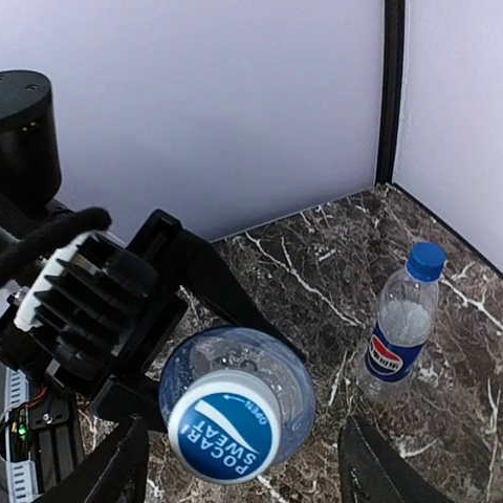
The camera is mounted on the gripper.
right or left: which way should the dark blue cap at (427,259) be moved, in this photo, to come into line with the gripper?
Left.
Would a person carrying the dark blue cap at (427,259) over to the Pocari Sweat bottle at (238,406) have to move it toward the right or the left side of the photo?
Left.
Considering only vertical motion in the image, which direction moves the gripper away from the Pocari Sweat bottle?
Down.
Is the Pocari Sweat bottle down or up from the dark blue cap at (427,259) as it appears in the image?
Down.
